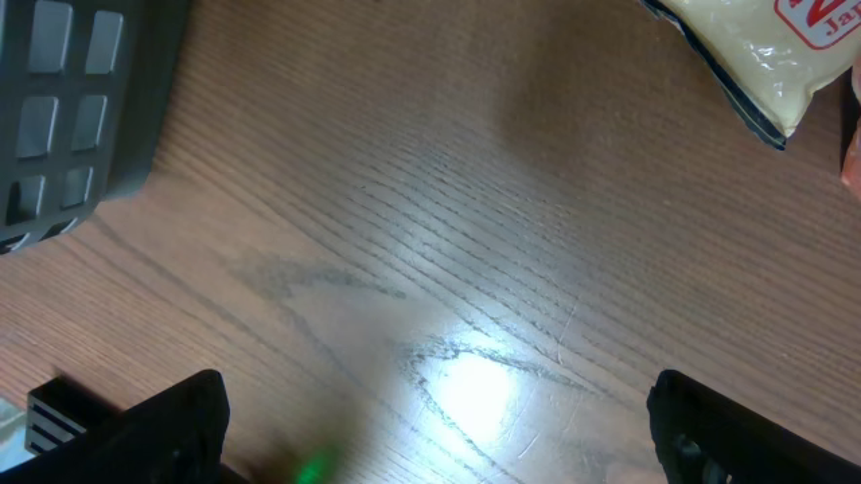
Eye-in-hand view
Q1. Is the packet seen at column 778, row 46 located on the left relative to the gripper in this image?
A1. no

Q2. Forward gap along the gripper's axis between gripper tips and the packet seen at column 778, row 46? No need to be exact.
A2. 3in

